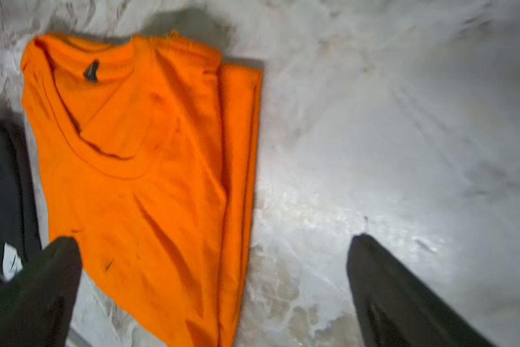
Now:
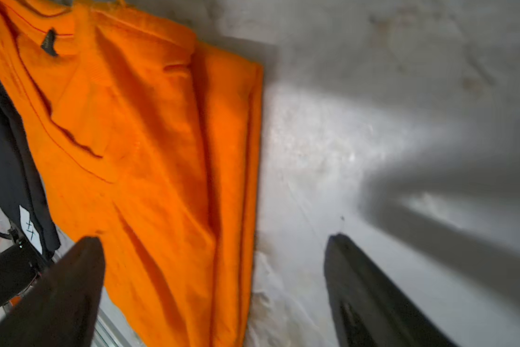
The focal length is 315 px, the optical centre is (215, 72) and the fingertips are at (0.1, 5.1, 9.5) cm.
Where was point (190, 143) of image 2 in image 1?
[214, 123]
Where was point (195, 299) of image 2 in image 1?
[209, 254]
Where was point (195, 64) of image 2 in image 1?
[219, 73]
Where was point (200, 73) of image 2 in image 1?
[221, 78]
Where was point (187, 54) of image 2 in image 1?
[216, 65]
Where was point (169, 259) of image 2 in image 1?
[186, 230]
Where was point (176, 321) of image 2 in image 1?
[189, 281]
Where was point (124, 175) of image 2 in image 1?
[155, 162]
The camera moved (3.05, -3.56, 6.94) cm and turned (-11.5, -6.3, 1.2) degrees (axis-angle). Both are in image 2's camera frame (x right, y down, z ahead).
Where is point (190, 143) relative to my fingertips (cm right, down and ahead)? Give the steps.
Match in image 1: (214, 123)
Lens distortion: small
Without the rotation = (214, 123) rotated by (11.5, 6.3, -1.2) degrees = (249, 59)
Disparity in y = 59 − 143 = -84 px
Pixels from centre = 59 − 72 = -13 px
Depth = (focal length × move down − pixels from centre × move ahead) ÷ disparity = (315 × (-3.56) − (-13) × 6.94) ÷ (-84) = (-1121.4 − (-90.22)) ÷ (-84) = -1031.18 ÷ (-84) = 12.3 cm
Right of the camera ≈ -1.0 cm
Down from the camera ≈ 2.6 cm
Offset = (right, down, depth) − fingertips = (-1.0, 2.6, 12.3) − (0.1, 5.1, 9.5) = (-1.1, -2.5, 2.8) cm
Between the fingers? no
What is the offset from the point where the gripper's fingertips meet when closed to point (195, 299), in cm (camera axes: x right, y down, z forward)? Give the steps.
Match in image 1: (209, 254)
Lens distortion: small
Without the rotation = (209, 254) rotated by (11.5, 6.3, -1.2) degrees = (246, 178)
Disparity in y = 178 − 299 = -121 px
Pixels from centre = 178 − 72 = 106 px
Depth = (focal length × move down − pixels from centre × move ahead) ÷ disparity = (315 × (-3.56) − 106 × 6.94) ÷ (-121) = (-1121.4 − 735.64) ÷ (-121) = -1857.04 ÷ (-121) = 15.3 cm
Right of the camera ≈ -1.0 cm
Down from the camera ≈ 10.3 cm
Offset = (right, down, depth) − fingertips = (-1.0, 10.3, 15.3) − (0.1, 5.1, 9.5) = (-1.1, 5.2, 5.8) cm
Between the fingers? no
